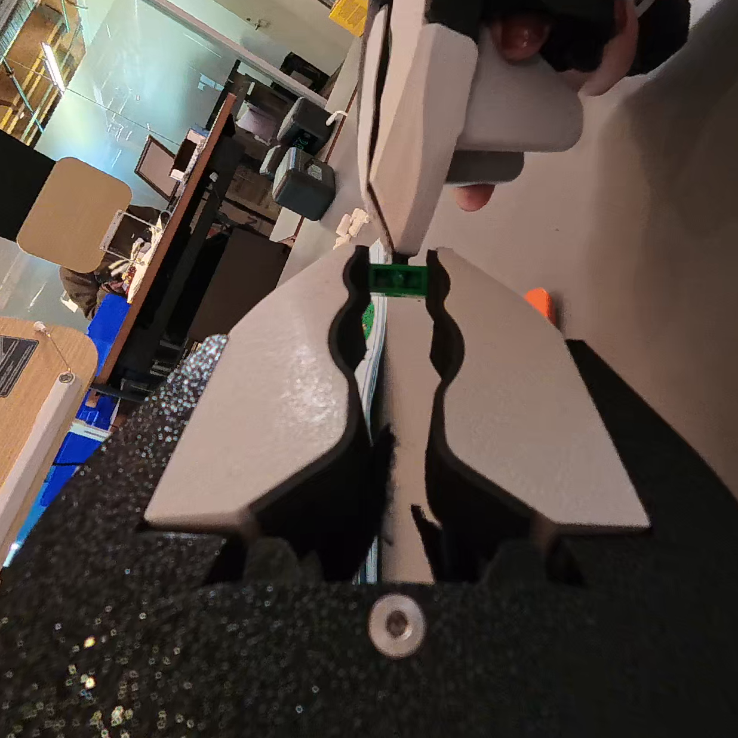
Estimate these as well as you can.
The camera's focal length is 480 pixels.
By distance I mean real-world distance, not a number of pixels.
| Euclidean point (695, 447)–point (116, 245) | 195.3 centimetres. |
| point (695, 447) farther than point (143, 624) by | 7.6 centimetres. |
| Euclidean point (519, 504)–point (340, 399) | 3.2 centimetres. |
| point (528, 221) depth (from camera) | 21.9 centimetres. |
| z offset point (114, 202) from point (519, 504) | 155.1 centimetres. |
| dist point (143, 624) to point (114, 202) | 187.9 centimetres. |
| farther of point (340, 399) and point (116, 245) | Point (116, 245). |
